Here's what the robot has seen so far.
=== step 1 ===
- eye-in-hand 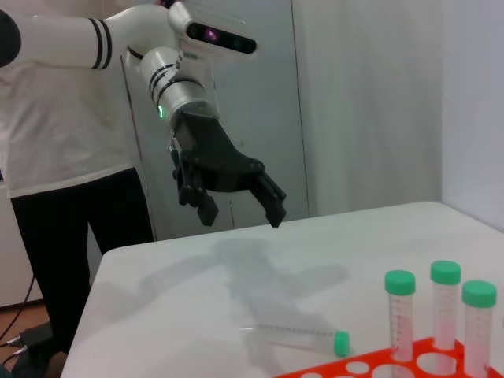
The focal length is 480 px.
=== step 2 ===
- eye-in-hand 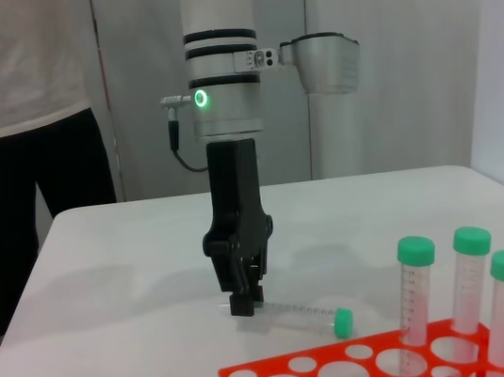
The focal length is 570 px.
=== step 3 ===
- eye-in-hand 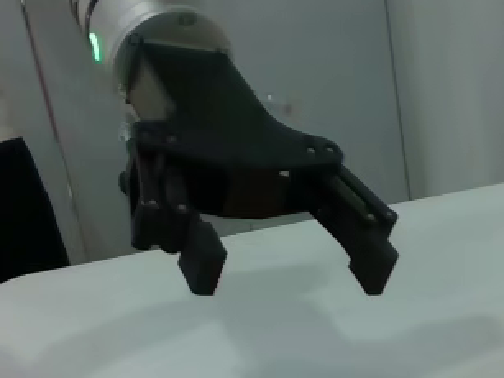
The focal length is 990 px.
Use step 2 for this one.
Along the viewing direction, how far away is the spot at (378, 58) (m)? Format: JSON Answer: {"estimate_m": 1.29}
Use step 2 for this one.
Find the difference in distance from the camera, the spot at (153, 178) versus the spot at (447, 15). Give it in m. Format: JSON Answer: {"estimate_m": 1.21}
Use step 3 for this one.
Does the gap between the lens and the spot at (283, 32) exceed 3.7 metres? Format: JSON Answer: {"estimate": false}
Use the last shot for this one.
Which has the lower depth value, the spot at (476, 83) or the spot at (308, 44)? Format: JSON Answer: {"estimate": "spot at (476, 83)"}
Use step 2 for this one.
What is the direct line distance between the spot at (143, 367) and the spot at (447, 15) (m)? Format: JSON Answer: {"estimate_m": 0.80}
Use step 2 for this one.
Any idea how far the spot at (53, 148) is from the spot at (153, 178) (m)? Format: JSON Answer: {"estimate_m": 0.93}
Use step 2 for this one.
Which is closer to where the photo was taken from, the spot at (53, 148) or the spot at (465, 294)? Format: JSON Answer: {"estimate": "spot at (465, 294)"}
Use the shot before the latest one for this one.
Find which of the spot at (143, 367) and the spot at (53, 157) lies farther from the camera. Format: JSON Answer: {"estimate": "spot at (53, 157)"}
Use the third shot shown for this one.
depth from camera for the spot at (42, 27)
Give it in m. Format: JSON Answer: {"estimate_m": 2.08}
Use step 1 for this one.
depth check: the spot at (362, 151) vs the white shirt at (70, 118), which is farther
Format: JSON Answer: {"estimate": "spot at (362, 151)"}
